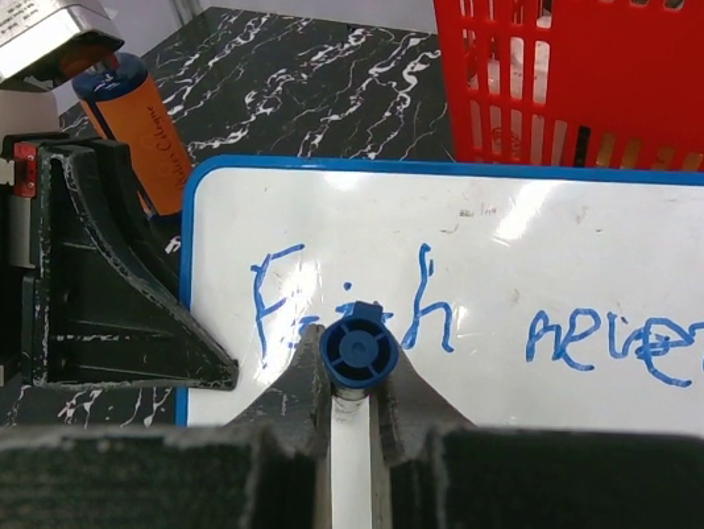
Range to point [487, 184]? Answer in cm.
22.8cm.

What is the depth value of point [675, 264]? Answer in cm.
21.8cm.

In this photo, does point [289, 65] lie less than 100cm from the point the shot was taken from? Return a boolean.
True

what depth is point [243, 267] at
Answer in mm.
243mm.

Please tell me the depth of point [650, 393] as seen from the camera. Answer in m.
0.221m.

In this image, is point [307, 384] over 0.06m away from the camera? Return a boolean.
True

